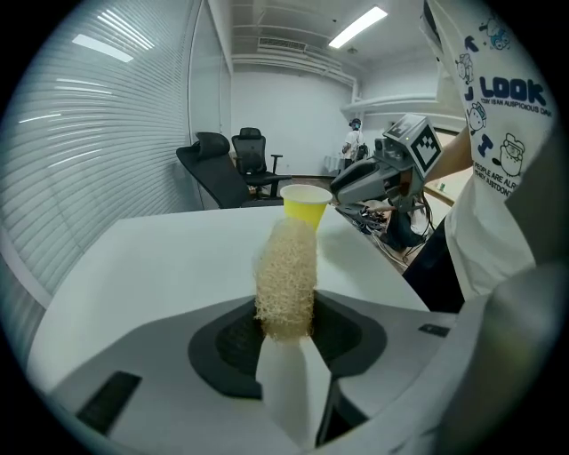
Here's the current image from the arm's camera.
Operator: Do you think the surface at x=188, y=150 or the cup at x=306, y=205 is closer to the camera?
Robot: The cup at x=306, y=205 is nearer the lens.
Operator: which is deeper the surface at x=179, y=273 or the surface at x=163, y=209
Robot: The surface at x=163, y=209, I'd say.
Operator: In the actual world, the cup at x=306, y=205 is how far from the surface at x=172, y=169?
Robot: Estimated: 0.846 m.
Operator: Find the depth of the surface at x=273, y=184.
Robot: Depth: 1.135 m.
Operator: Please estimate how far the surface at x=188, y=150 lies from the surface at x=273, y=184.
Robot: 0.691 m or so.
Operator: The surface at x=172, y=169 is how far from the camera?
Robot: Its depth is about 0.608 m.
